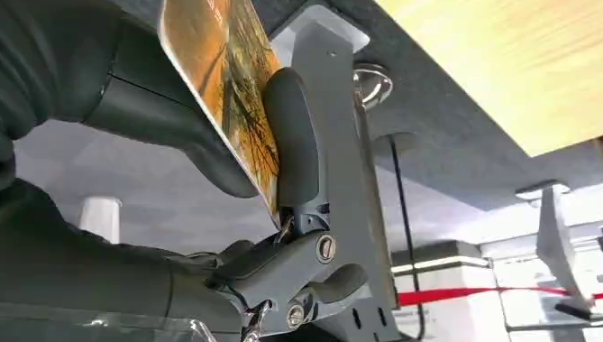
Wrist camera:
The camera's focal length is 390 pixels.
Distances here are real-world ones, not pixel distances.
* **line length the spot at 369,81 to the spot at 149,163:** 1.3 meters
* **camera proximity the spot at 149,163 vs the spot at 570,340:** the spot at 149,163
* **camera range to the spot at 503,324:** 5.0 meters
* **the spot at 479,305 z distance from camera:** 4.7 meters
